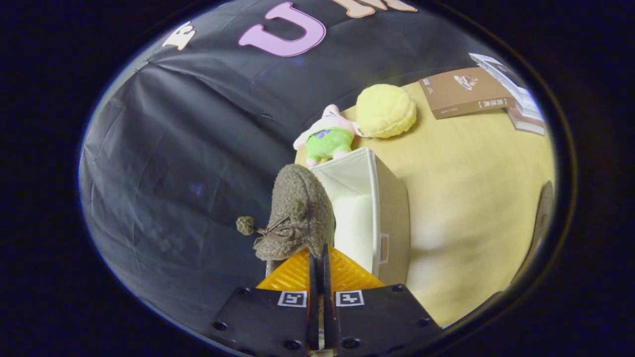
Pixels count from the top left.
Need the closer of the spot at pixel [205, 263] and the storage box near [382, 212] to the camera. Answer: storage box near [382, 212]
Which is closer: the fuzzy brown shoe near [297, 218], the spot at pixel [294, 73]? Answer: fuzzy brown shoe near [297, 218]
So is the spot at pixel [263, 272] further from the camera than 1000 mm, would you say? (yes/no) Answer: No.
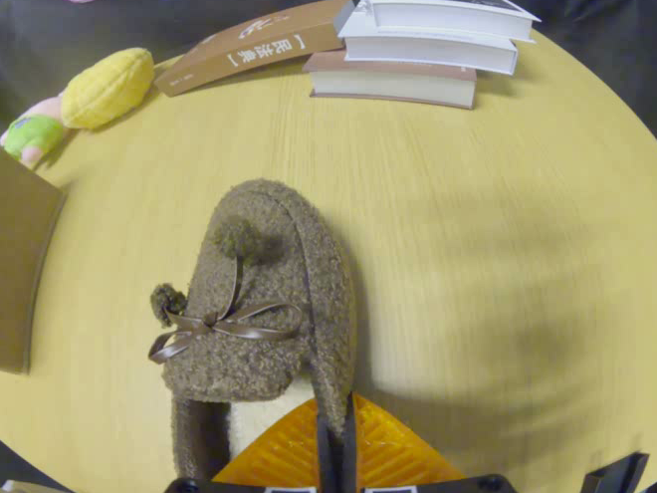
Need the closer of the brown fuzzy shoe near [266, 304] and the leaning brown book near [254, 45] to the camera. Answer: brown fuzzy shoe
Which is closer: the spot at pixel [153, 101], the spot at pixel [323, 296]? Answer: spot at pixel [323, 296]
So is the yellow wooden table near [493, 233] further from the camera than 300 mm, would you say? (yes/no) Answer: No.
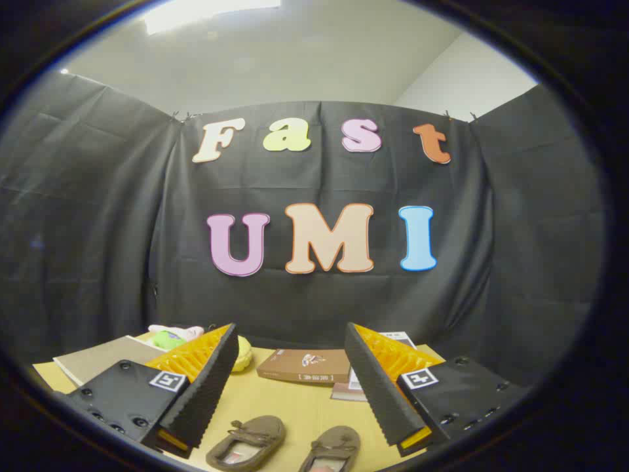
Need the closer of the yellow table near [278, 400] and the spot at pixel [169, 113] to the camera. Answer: yellow table near [278, 400]
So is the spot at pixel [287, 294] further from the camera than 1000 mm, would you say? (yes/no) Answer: No.
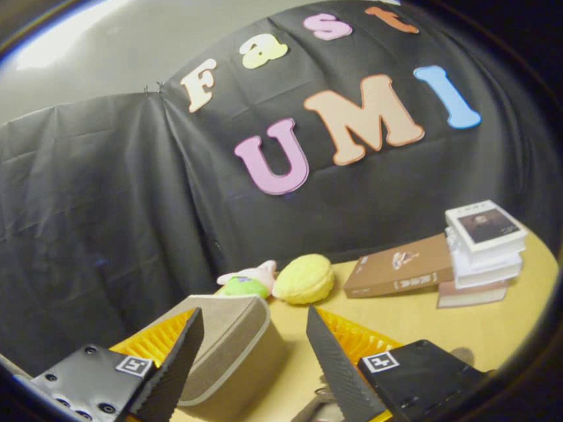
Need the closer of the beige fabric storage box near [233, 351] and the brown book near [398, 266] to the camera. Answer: beige fabric storage box
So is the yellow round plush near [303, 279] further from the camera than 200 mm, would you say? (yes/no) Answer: Yes.
